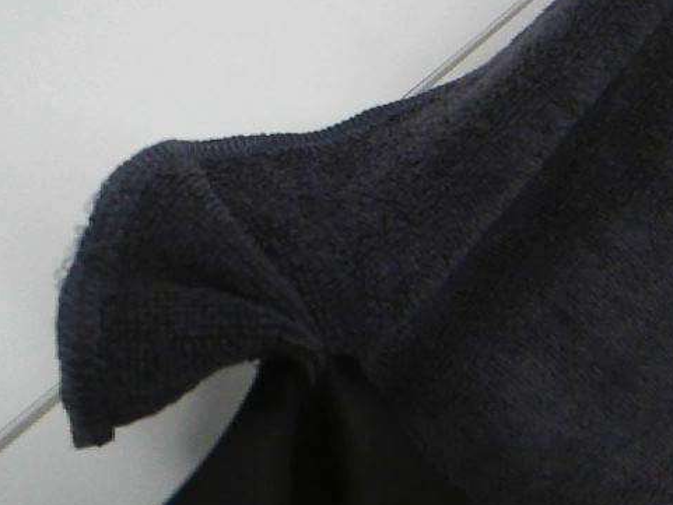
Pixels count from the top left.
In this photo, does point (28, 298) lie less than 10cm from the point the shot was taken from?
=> no
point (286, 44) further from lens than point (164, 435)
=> yes
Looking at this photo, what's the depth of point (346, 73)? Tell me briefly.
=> Measured from the camera, point (346, 73) is 23.7cm away.
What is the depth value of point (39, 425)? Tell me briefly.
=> Point (39, 425) is at a depth of 18.5cm.
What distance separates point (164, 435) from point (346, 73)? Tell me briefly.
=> In the real scene, point (164, 435) and point (346, 73) are separated by 13.2cm, point to point.
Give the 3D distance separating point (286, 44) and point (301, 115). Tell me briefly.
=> In the real scene, point (286, 44) and point (301, 115) are separated by 3.5cm, point to point.
